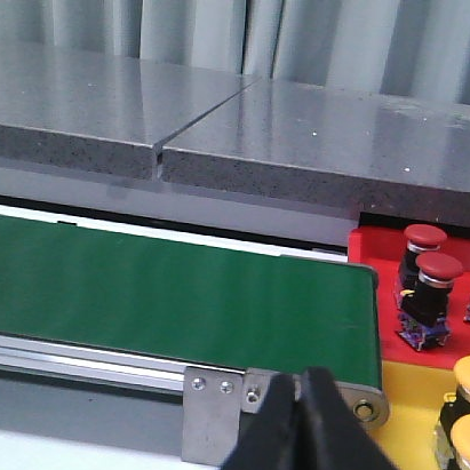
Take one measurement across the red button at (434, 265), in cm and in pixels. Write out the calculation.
Physical size ≈ 3.6 cm
Edges: (417, 265), (462, 265)
Apparent size = 462 - 417 = 45 px
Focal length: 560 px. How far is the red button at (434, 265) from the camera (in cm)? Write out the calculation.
Distance = focal length * physical size / apparent size = 560 * 3.6 / 45 = 44.8 cm
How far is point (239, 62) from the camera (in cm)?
123.3
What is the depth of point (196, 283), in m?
0.394
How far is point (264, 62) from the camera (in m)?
1.215
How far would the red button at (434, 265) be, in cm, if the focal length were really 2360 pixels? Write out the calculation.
Distance = focal length * physical size / apparent size = 2360 * 3.6 / 45 = 188.8 cm
